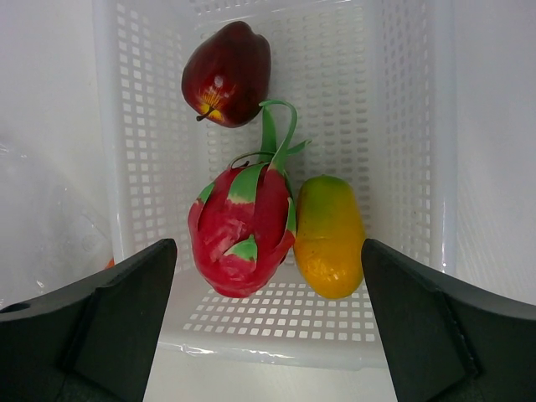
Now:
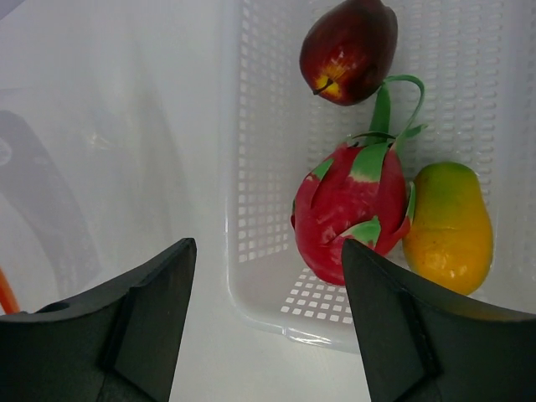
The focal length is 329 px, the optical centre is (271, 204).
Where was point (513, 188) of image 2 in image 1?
[386, 193]
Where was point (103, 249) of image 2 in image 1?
[21, 282]
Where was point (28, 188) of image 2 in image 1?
out of view
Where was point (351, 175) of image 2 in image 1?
[229, 198]
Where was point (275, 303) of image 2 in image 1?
[179, 322]
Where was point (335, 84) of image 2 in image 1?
[216, 110]
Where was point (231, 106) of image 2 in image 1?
[114, 139]
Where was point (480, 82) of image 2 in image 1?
[352, 99]
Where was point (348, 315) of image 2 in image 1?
[246, 325]
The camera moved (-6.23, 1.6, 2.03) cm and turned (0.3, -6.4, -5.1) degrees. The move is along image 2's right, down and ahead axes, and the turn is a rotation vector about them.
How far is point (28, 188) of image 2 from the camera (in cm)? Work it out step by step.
Same point in image 1: out of view, so can't triangulate
Estimated depth ≈ 50.9 cm
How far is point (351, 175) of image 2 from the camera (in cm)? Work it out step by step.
Same point in image 1: (229, 198)
Lens distortion: small
Corrected for the turn = (229, 198) rotated by (-0.3, 6.4, 5.1) degrees = (267, 198)
Parallax in x = 267 - 351 = -84 px
Pixels from centre = 267 - 271 = -4 px
Depth = (focal length · move right - pixels from centre · move ahead) / parallax = (329 · (-6.23) - (-4) · 2.03) / (-84) = (-2049.67 - (-8.12)) / (-84) = -2041.55 / (-84) = 24.3 cm
